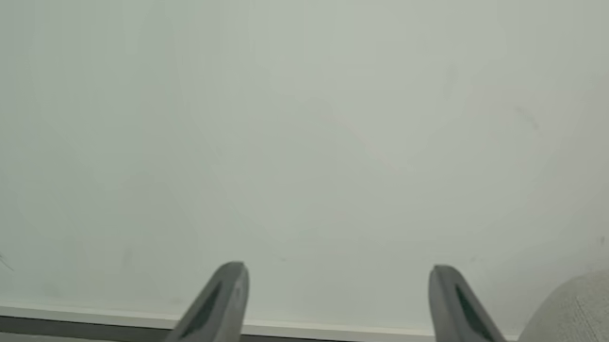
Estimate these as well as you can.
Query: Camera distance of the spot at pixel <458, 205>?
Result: approx. 0.651 metres
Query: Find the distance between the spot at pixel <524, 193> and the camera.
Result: approx. 0.623 metres
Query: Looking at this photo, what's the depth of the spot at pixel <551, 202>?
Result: approx. 0.619 metres
